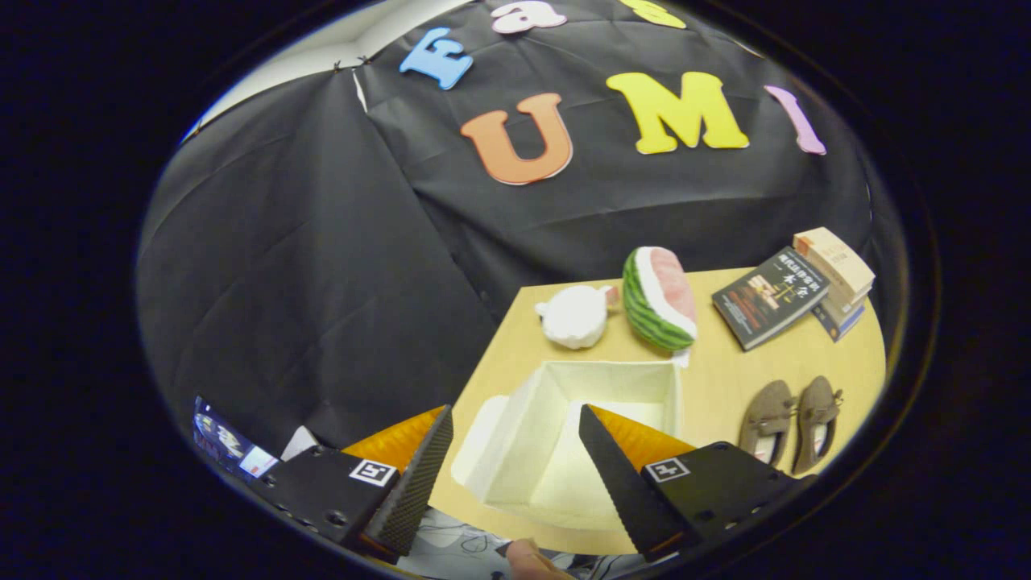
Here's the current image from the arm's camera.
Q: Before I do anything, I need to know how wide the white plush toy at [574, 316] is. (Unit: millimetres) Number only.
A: 148
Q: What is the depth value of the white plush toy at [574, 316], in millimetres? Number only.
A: 530
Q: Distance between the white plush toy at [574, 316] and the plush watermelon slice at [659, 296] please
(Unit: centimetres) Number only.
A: 18.0
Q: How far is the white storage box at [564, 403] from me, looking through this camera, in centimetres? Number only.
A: 41.3
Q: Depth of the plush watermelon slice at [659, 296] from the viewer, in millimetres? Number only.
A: 441
